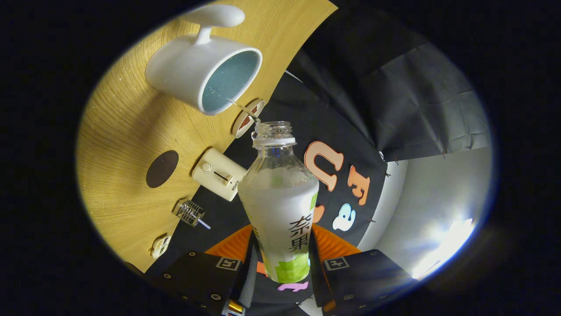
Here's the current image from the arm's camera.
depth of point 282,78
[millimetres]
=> 904
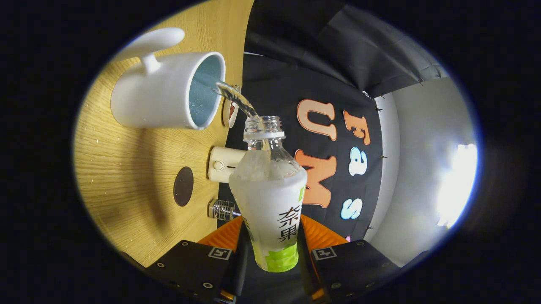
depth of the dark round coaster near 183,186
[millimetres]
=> 224
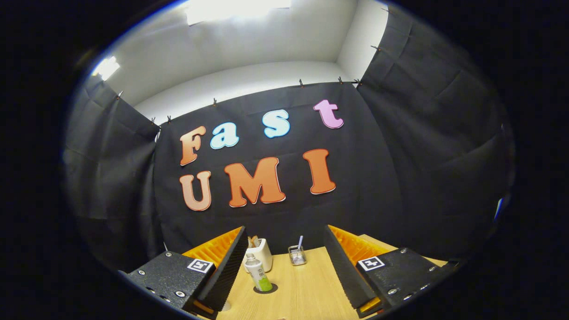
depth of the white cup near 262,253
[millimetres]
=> 547
